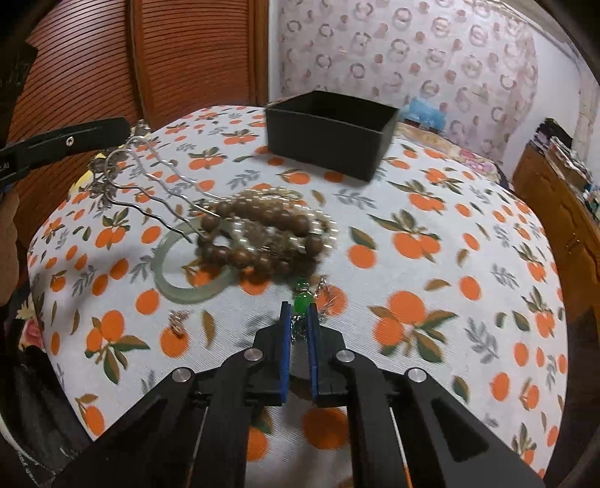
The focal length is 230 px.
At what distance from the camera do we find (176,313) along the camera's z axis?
13.1 cm

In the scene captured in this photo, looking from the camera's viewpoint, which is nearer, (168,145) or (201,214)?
(201,214)

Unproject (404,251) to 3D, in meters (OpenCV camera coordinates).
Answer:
(0.082, -0.001, 0.166)

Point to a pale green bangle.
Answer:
(176, 277)

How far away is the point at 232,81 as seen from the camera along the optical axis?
95.8 centimetres

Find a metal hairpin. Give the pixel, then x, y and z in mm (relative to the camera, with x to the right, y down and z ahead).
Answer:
(157, 187), at (-159, -74, 218)

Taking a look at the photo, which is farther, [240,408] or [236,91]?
[236,91]

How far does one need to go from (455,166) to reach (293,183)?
0.800ft

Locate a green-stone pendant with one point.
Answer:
(303, 302)

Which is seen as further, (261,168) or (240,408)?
(261,168)

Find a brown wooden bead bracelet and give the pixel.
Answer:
[259,240]

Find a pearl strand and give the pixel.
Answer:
[293, 210]

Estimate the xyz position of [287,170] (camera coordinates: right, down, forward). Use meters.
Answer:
(-0.012, -0.087, 0.231)

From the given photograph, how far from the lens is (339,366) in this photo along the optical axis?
0.07 m

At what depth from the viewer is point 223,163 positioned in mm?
243

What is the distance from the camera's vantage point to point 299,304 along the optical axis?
0.13 metres

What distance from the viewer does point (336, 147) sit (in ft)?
0.68

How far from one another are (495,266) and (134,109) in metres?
1.11

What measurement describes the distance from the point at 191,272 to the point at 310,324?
9.6 cm

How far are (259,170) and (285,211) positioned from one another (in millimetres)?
110

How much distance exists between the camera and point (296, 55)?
62.26 inches

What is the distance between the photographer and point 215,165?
240 millimetres
